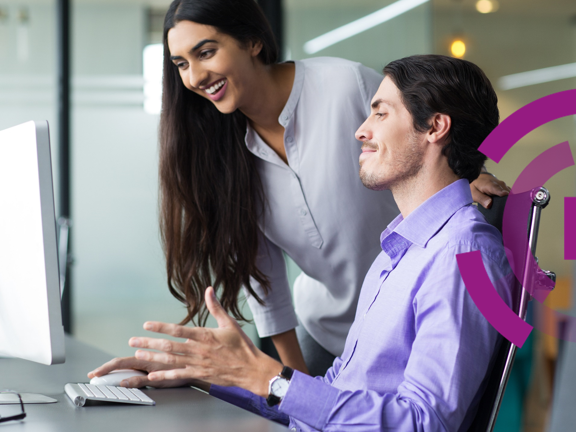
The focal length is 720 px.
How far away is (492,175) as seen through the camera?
4.65ft

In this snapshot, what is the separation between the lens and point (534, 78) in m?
4.72

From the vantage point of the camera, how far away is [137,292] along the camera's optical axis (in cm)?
394

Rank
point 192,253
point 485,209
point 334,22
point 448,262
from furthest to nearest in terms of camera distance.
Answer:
point 334,22
point 192,253
point 485,209
point 448,262

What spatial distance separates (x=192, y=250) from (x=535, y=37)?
3734 mm

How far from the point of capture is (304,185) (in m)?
1.78

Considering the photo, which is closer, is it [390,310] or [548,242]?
[390,310]

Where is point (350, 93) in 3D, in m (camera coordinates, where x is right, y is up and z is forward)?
(0.15, 0.30, 1.75)

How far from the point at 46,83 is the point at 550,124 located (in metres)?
3.09

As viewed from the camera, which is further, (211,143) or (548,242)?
(548,242)

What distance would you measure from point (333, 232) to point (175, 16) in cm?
63

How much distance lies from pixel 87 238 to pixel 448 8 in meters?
2.64

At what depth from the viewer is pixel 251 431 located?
0.98 m

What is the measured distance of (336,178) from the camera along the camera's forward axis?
1.75 meters

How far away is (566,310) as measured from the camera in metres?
4.53

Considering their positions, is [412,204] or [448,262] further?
[412,204]

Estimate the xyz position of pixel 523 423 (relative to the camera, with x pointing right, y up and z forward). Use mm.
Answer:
(1435, -1267, 4405)

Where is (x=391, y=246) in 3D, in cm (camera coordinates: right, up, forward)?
(19, -6, 132)

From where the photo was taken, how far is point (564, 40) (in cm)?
479

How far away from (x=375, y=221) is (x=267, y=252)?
32 cm

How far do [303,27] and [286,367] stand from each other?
11.2 feet

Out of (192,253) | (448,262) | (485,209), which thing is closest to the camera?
(448,262)

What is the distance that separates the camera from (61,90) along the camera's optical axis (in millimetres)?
3848
